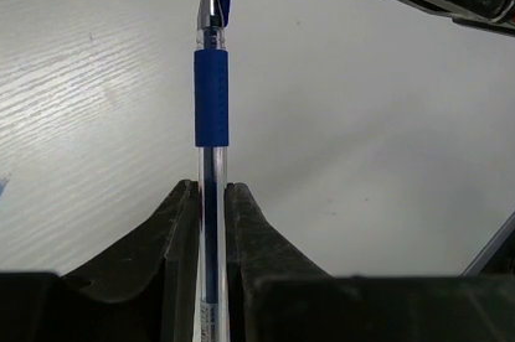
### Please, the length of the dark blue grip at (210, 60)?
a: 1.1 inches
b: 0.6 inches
a

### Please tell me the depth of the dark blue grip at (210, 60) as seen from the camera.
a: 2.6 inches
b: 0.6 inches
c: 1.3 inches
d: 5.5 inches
d

